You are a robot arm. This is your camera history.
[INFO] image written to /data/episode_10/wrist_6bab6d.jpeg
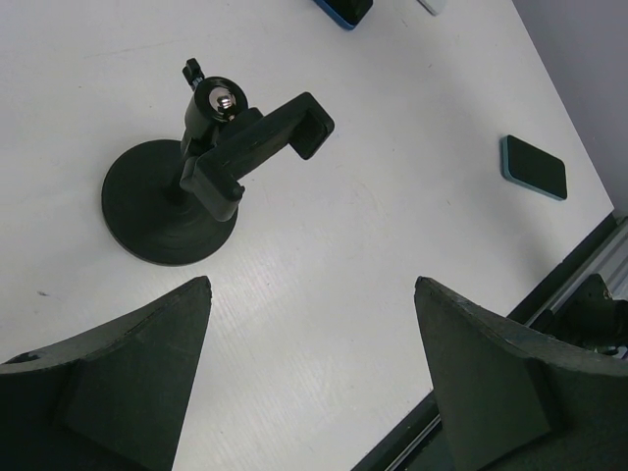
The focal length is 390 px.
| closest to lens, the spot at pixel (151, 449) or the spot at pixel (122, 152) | the spot at pixel (151, 449) |
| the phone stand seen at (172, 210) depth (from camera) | 32.2 cm |
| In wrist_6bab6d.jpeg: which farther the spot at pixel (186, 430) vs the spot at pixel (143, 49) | the spot at pixel (143, 49) |
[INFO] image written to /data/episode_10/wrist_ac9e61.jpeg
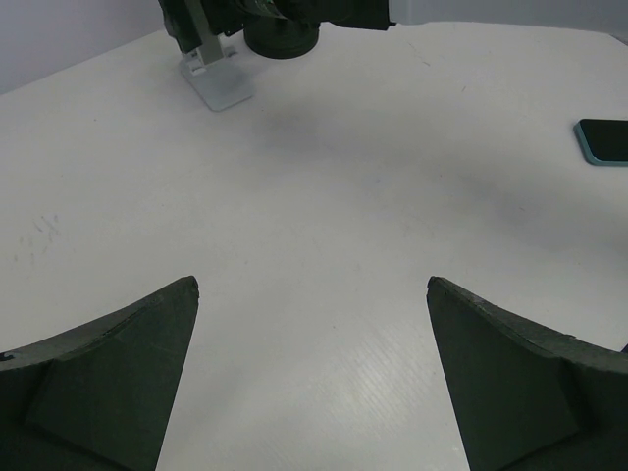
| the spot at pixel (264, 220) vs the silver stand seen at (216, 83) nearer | the spot at pixel (264, 220) |
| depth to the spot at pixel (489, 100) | 52.8 cm |
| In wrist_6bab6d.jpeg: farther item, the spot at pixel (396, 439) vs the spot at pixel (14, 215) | the spot at pixel (396, 439) |
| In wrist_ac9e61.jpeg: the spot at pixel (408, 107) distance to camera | 51.6 cm |
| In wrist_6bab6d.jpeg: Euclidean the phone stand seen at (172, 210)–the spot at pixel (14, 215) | 11.2 cm |
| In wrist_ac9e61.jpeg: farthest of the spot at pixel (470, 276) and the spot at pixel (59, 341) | the spot at pixel (470, 276) |
